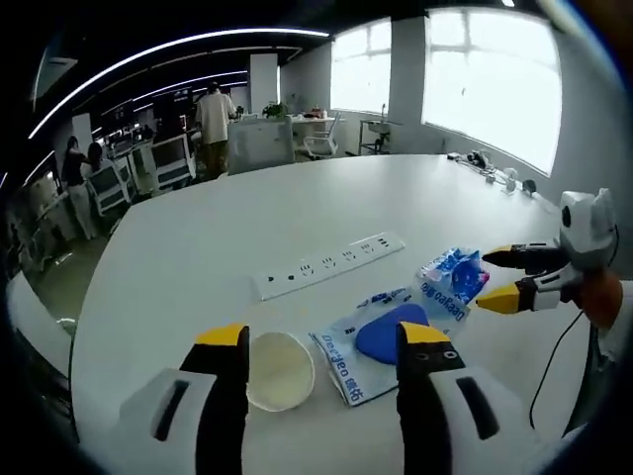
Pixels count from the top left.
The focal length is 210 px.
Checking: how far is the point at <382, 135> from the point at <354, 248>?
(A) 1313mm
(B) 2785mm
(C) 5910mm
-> (B) 2785mm
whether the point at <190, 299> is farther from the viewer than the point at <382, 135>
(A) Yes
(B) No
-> (B) No
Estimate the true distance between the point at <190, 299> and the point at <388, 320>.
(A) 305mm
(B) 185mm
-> (A) 305mm
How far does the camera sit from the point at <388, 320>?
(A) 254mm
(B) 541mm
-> (A) 254mm
